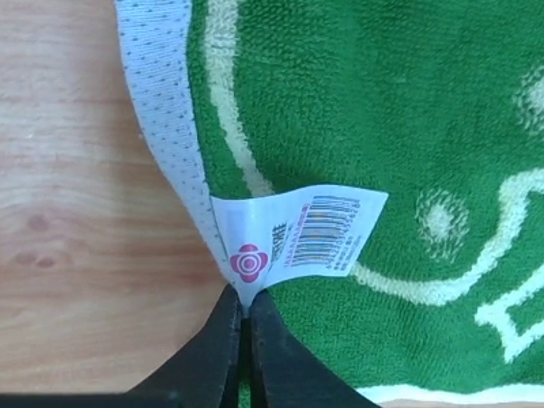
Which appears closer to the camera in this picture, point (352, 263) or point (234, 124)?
point (234, 124)

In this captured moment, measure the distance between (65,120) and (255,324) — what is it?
0.065 metres

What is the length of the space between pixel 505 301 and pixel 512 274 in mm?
10

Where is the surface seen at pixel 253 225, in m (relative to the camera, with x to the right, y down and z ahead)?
(-0.005, 0.005, 0.130)

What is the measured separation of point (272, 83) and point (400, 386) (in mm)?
108

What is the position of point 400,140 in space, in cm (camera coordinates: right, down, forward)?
(3.4, -1.6, 14.2)

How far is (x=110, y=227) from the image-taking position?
0.136 meters

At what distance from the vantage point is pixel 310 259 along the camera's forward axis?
0.145 metres

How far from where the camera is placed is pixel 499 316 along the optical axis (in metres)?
0.172

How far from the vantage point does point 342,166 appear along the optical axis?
0.462 feet

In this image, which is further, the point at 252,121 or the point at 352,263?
the point at 352,263

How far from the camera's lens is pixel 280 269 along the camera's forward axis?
142 mm

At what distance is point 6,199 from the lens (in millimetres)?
127

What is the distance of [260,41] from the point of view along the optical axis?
125 millimetres

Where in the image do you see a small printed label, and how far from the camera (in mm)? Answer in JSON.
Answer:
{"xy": [302, 231], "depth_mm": 139}

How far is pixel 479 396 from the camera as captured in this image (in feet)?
0.594

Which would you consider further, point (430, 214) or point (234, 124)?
point (430, 214)

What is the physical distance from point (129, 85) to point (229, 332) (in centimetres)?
6.0
